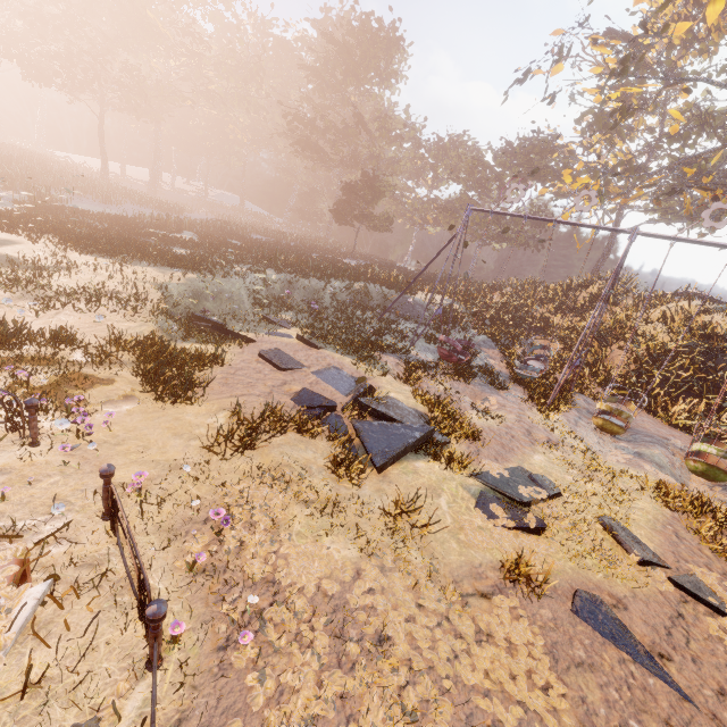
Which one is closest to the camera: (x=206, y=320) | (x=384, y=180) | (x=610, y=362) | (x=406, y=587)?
(x=406, y=587)

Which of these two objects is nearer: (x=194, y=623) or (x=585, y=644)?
(x=194, y=623)

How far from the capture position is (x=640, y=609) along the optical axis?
17.7 feet

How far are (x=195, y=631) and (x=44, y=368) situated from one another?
6276 millimetres

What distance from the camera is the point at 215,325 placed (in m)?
11.6

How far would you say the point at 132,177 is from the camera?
7744 centimetres

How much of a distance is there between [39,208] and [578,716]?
31556mm

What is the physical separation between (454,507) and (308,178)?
73283mm

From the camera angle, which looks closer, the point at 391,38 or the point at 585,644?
the point at 585,644

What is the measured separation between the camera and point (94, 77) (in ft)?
126

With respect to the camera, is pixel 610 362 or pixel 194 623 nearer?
pixel 194 623

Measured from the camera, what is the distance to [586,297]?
24594 millimetres

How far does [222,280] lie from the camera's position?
15.2 meters

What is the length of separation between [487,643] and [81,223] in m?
27.5

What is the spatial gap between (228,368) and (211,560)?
6.38m

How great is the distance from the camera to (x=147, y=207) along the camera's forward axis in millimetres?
42438

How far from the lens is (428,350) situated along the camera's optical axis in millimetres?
16422

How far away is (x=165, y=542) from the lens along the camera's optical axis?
4.36 metres

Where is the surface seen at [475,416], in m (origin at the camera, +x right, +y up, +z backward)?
(3.32, -1.57, -10.80)

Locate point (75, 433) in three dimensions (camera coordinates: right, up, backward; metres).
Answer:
(-4.57, -1.11, -5.77)

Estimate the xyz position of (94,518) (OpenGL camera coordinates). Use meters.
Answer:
(-3.29, -1.90, -4.46)

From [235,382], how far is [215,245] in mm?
17823

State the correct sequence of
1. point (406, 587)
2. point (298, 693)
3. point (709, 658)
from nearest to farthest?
1. point (298, 693)
2. point (406, 587)
3. point (709, 658)
